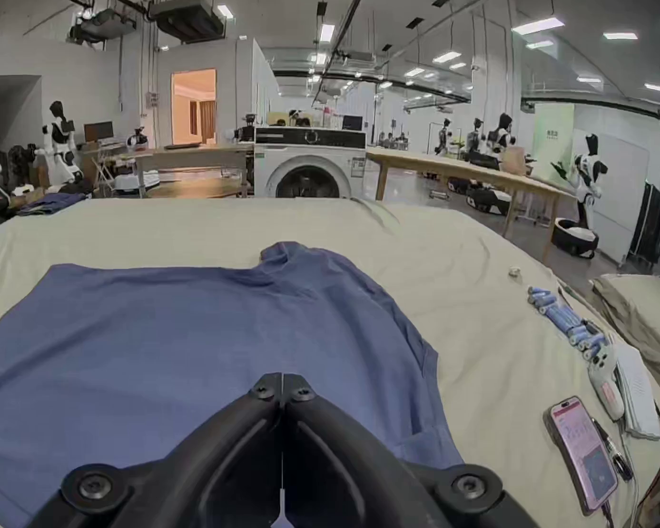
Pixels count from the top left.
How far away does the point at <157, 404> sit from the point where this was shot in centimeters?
21

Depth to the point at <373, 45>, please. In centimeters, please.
665

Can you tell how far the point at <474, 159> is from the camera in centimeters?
189

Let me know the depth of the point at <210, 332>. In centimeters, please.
31

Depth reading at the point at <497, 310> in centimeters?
44

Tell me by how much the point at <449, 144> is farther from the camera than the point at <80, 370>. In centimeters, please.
556

